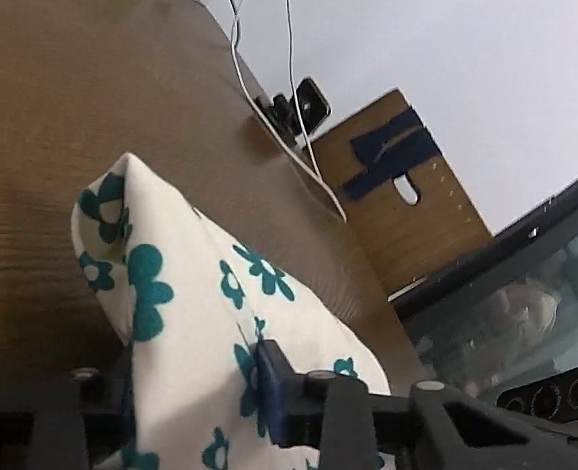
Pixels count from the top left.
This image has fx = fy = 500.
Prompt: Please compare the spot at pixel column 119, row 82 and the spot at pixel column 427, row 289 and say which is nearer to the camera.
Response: the spot at pixel column 119, row 82

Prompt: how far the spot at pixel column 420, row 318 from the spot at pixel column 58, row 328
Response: 123.6 centimetres

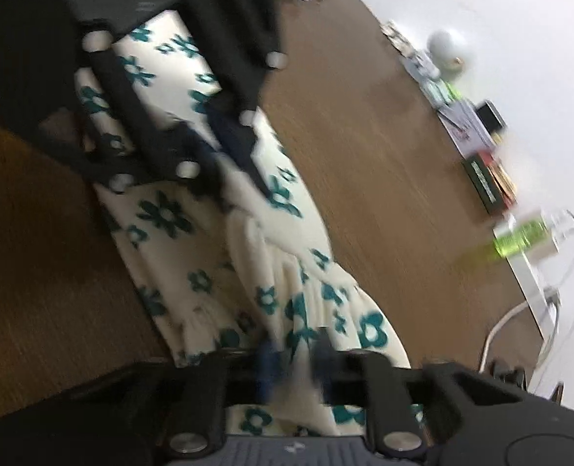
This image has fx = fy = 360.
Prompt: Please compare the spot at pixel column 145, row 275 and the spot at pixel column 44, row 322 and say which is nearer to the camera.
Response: the spot at pixel column 44, row 322

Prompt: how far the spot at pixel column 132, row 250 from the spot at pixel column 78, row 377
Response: 6.8 centimetres

